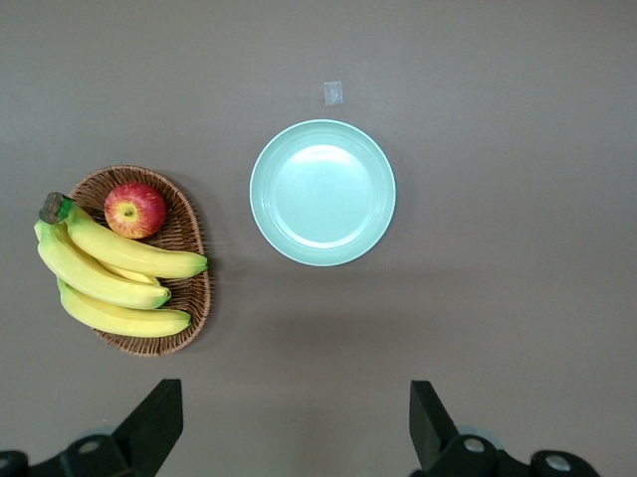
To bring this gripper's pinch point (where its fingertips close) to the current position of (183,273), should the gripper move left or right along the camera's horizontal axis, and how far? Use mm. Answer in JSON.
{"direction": "left", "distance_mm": 179}

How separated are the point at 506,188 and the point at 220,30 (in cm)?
44.5

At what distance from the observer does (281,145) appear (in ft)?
1.72

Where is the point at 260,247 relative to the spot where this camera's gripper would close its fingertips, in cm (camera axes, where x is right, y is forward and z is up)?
(-7.9, 39.9, 5.5)

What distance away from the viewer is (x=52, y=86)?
21.53 inches

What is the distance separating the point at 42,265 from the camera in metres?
0.59

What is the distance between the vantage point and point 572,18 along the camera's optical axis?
489mm

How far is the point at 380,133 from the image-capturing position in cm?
52.7

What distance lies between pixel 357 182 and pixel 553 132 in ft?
0.88

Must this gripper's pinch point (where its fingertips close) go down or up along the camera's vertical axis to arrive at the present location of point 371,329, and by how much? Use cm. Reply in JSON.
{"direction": "down", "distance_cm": 6.6}

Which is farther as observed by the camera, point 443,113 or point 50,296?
point 50,296

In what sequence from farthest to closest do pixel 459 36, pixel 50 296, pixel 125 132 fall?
pixel 50 296
pixel 125 132
pixel 459 36

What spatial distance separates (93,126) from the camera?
0.55m

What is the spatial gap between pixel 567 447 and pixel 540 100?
51.2cm

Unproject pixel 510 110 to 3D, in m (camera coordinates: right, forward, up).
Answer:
(0.252, 0.511, 0.177)

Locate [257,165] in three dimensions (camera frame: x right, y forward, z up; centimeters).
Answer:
(-8.7, 52.1, 10.5)

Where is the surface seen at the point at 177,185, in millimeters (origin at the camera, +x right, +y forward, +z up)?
(-208, 557, 84)

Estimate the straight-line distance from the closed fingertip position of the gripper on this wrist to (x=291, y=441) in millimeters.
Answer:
516

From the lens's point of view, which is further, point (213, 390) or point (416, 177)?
point (213, 390)

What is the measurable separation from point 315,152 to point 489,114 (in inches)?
9.42

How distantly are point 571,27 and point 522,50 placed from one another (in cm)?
6.5

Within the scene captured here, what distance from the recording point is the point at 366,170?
1.744 ft

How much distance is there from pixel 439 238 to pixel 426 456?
446mm

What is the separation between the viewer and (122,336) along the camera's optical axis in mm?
578

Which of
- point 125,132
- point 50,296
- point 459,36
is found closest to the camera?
point 459,36

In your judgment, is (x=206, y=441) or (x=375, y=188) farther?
(x=206, y=441)

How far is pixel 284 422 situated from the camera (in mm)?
606
